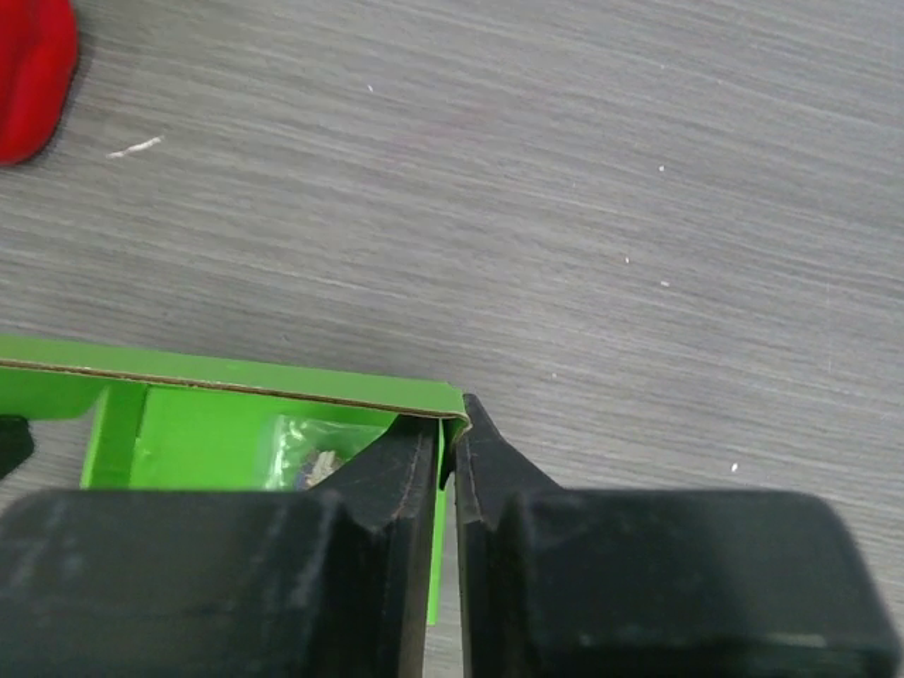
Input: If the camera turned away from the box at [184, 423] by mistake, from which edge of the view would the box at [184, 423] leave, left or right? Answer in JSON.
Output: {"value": "left"}
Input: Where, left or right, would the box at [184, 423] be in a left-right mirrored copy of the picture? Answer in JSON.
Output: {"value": "right"}
